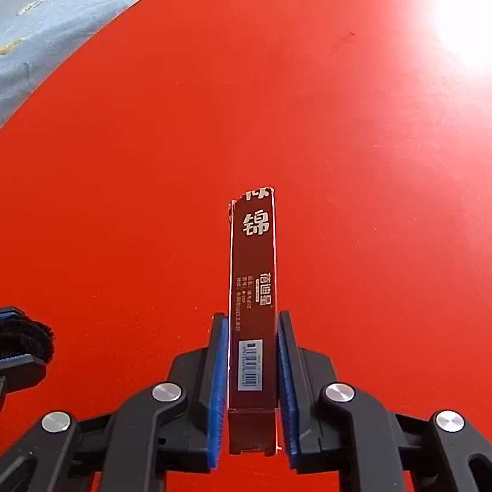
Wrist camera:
Could you tell me the width of the slim dark-red carton?
0.016 metres
